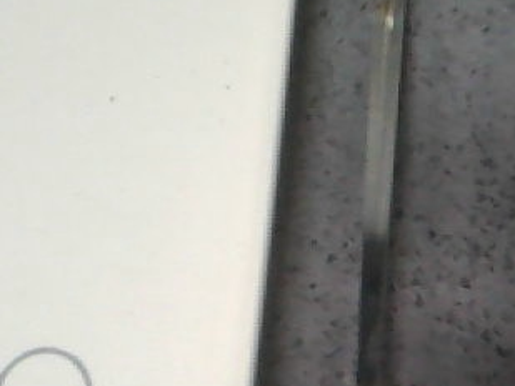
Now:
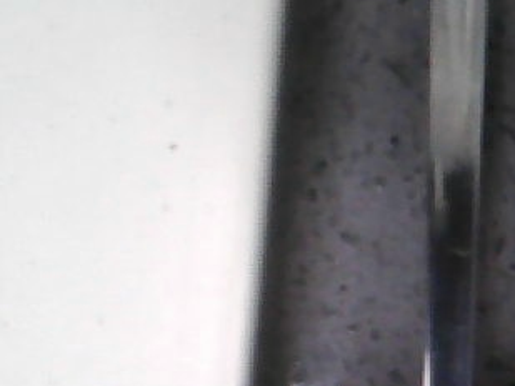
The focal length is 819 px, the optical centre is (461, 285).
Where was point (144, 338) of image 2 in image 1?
[207, 199]
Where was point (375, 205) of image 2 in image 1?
[348, 122]
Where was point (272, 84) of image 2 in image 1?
[288, 52]
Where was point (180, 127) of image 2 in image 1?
[233, 76]
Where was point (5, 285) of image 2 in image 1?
[125, 167]
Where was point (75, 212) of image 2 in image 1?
[169, 125]
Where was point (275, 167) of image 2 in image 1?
[289, 100]
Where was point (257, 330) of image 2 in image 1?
[276, 194]
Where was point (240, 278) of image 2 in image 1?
[267, 162]
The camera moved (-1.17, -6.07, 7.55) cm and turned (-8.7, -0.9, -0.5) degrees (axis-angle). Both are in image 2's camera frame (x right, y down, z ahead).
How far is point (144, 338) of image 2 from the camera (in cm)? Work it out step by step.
In image 1: (207, 199)
Lens distortion: small
Without the rotation = (207, 199) rotated by (8.7, 0.9, 0.5) degrees = (215, 69)
Disparity in y = 69 - 338 = -269 px
Pixels from centre = 69 - 285 = -216 px
Depth = (focal length * move down - pixels from centre * move ahead) / disparity = (819 * (-6.07) - (-216) * 7.55) / (-269) = (-4971.33 - (-1630.8)) / (-269) = -3340.53 / (-269) = 12.4 cm
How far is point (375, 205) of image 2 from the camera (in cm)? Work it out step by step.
In image 1: (348, 122)
Lens distortion: small
Without the rotation = (348, 122) rotated by (8.7, 0.9, 0.5) degrees = (359, -13)
Disparity in y = -13 - 205 = -218 px
Pixels from centre = -13 - 285 = -298 px
Depth = (focal length * move down - pixels from centre * move ahead) / disparity = (819 * (-6.07) - (-298) * 7.55) / (-218) = (-4971.33 - (-2249.9)) / (-218) = -2721.43 / (-218) = 12.5 cm
